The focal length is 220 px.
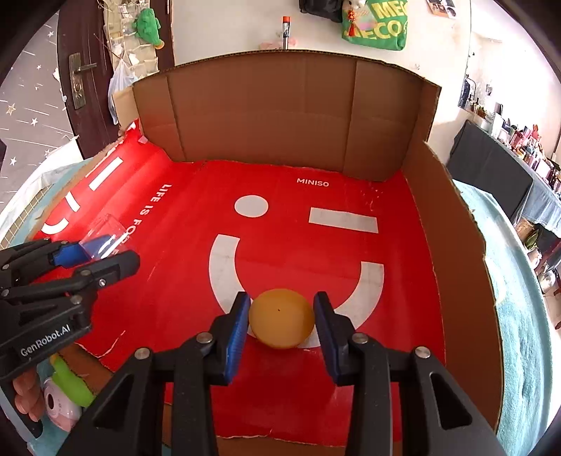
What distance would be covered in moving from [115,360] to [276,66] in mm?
281

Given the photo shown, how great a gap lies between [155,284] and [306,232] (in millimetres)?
132

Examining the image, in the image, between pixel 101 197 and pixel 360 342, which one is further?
pixel 101 197

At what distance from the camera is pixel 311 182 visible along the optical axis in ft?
0.75

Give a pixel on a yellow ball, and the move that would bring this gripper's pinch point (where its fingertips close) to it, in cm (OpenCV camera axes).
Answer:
[281,317], offset (-0.1, 0.3, -1.9)

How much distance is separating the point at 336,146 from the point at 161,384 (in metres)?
0.24

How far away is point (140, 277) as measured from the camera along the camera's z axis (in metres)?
0.15

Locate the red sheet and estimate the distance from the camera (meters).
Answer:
(298, 252), 0.170 meters

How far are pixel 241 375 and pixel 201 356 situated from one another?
0.199 feet

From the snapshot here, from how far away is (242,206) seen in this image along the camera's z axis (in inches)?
7.91

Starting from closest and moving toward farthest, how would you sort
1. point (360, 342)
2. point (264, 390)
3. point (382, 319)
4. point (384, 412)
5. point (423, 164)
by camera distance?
point (384, 412)
point (360, 342)
point (264, 390)
point (382, 319)
point (423, 164)

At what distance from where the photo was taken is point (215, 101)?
195 millimetres

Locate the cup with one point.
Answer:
(105,233)

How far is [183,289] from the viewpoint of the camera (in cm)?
14.4

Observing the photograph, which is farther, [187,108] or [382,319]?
[187,108]

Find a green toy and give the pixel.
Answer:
[72, 382]

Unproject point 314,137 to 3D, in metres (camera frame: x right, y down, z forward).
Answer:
(0.036, -0.114, 0.209)

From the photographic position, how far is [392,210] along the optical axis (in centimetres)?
19.3

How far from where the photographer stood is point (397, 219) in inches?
7.19

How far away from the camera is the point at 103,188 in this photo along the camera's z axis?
0.619 ft

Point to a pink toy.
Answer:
(58,408)

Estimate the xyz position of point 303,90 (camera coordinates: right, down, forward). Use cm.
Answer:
(2.2, -15.0, 17.1)
